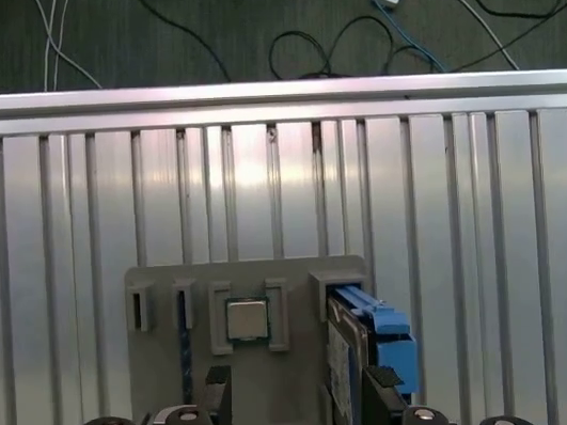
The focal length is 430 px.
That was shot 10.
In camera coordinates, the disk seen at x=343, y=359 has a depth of 27.7 centimeters.
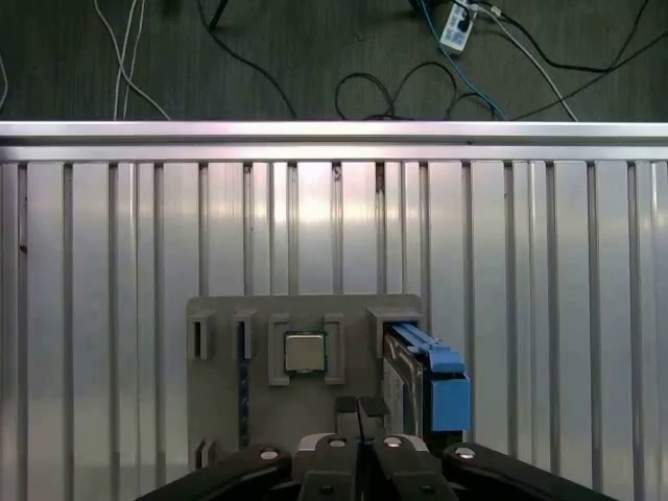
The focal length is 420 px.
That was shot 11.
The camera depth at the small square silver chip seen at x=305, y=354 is 35.1 centimeters.
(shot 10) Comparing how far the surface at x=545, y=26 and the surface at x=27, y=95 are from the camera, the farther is the surface at x=545, y=26.
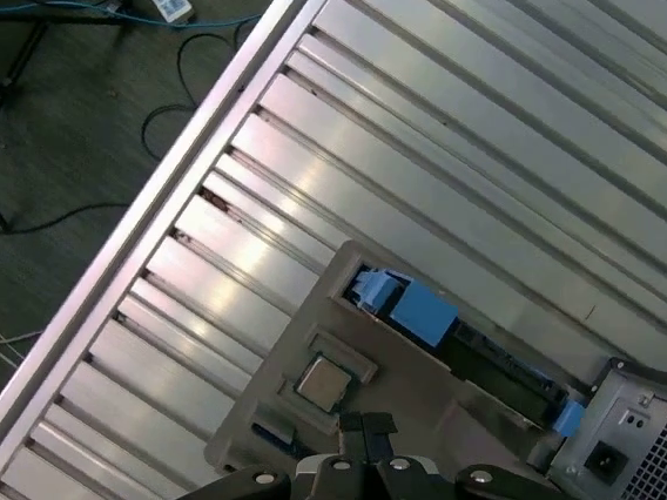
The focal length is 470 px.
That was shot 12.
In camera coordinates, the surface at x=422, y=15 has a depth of 38.6 centimeters.
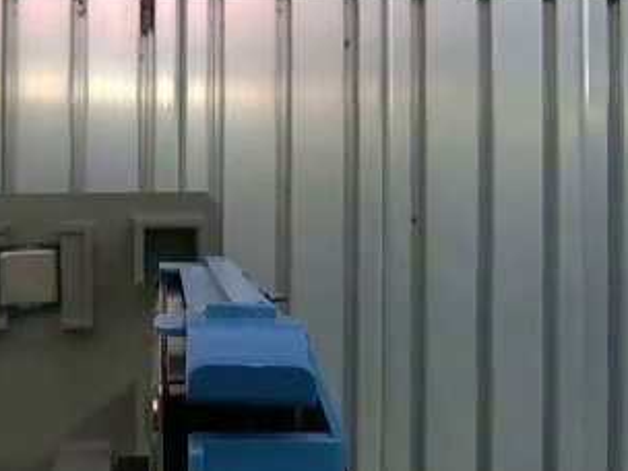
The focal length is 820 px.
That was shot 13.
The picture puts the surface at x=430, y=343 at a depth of 50.5 centimeters.
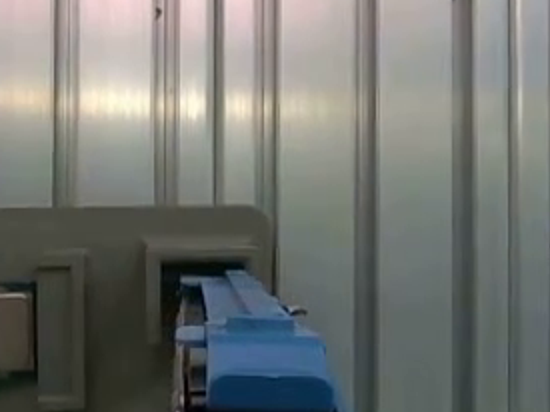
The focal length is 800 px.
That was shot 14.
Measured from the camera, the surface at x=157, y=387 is 30.2 centimeters away.
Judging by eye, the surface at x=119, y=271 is 30.0 centimeters from the camera.
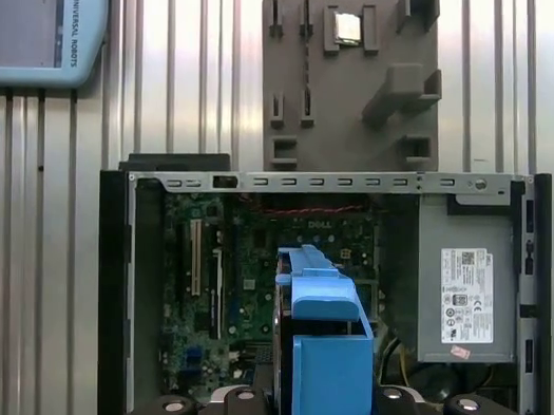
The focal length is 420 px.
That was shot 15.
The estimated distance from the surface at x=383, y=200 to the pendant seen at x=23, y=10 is 47.0 centimeters.
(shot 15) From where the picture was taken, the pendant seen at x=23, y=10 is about 48.6 centimeters away.
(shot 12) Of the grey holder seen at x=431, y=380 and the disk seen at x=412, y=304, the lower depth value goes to the disk.
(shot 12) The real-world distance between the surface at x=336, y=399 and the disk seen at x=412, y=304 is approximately 16.5 centimeters.
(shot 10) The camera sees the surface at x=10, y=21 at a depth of 120.3 centimeters.
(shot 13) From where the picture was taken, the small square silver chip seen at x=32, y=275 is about 43.8 centimeters away.
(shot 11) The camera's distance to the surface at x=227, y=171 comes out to 37.3 centimeters.
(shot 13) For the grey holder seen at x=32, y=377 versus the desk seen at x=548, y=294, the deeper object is the desk.
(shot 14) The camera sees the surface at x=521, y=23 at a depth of 33.3 centimeters.
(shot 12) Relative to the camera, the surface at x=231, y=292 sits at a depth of 37.2 centimeters.
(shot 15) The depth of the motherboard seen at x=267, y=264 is 48.5 centimeters.
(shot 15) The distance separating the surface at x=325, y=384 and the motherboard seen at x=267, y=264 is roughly 37.9 centimeters.
